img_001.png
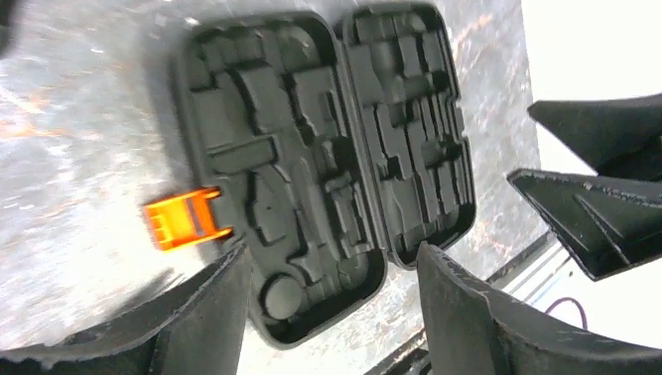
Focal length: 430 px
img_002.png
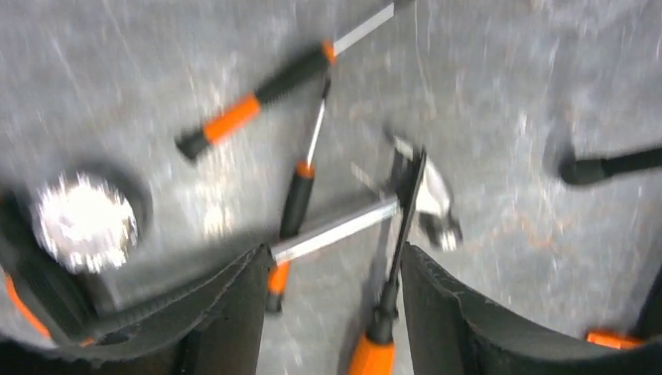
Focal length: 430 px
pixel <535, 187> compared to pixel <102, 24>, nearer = pixel <102, 24>
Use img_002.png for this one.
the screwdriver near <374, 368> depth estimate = 26.2 cm
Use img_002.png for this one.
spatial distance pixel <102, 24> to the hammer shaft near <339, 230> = 15.9 cm
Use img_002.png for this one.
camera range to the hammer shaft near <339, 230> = 24.0 cm
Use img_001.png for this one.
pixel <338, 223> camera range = 37.8 cm
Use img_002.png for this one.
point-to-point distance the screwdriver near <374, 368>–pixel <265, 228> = 11.0 cm
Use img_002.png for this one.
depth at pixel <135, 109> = 22.8 cm
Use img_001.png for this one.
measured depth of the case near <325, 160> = 38.8 cm
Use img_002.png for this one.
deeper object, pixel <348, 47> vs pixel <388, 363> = pixel <388, 363>
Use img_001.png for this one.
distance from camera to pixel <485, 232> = 56.4 cm
